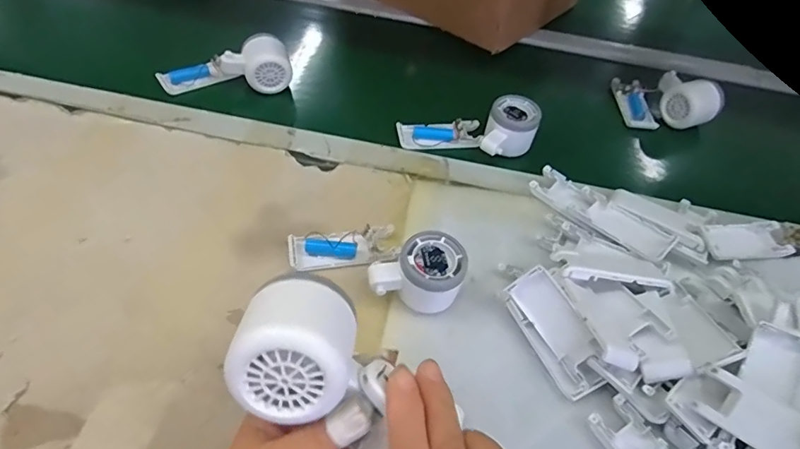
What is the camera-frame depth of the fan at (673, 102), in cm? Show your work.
Edge pixels: (615, 101), (724, 99)
Actual size across the view ≈ 14.9 cm
Size in the image = sqrt((724 - 615)^2 + (101 - 99)^2) = 109 px
Focal length ≈ 490 px
Distance = focal length * actual size / size in the image = 490 * 14.9 / 109 = 67.0 cm
